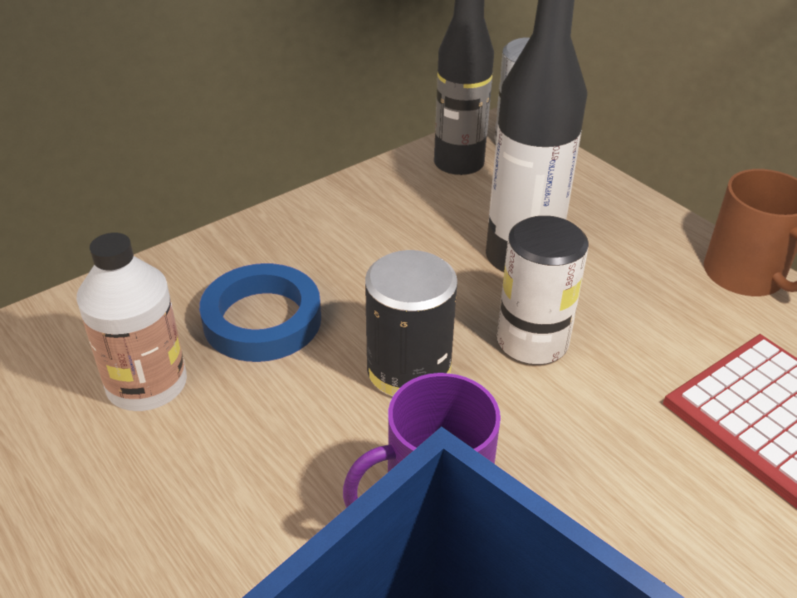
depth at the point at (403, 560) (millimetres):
453
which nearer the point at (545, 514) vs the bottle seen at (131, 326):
point at (545, 514)
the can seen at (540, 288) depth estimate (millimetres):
711
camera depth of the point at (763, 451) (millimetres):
682
